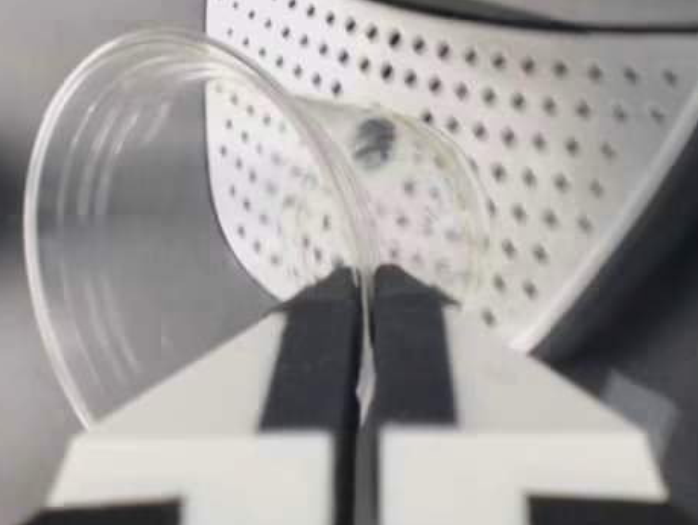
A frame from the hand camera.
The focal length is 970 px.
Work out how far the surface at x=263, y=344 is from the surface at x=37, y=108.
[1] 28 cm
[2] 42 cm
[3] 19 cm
2
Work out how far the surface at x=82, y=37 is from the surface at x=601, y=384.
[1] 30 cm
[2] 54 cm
1
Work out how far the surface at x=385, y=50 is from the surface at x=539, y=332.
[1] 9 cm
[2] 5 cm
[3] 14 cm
1
